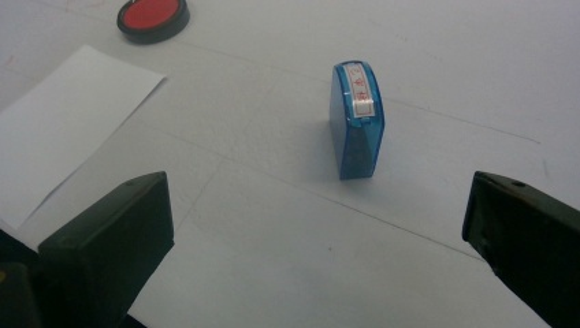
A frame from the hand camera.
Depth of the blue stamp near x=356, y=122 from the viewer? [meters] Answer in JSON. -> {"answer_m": 0.15}
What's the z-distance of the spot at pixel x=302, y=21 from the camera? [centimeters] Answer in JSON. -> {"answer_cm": 28}
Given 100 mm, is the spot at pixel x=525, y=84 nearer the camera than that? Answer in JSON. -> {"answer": false}
